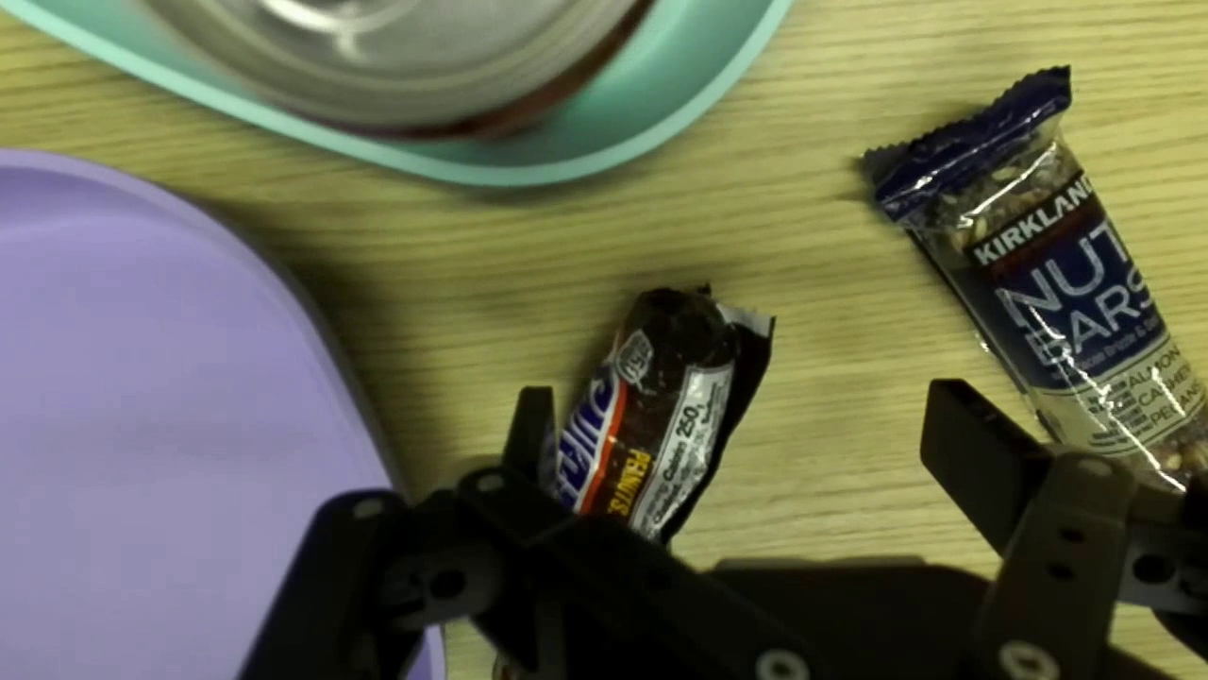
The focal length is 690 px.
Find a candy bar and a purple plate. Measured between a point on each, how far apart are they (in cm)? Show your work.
Candy bar: at (650, 407), depth: about 15.1 cm
Purple plate: at (159, 407), depth: about 17.2 cm
Offset across the image: about 12.0 cm
Depth offset = 17.2 - 15.1 = 2.1 cm
Distance = sqrt(offset across the image^2 + depth offset^2) = sqrt(12.0^2 + 2.1^2) = 12.2 cm
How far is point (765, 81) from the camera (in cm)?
16.1
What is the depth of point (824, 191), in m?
0.168
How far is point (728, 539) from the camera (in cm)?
19.2
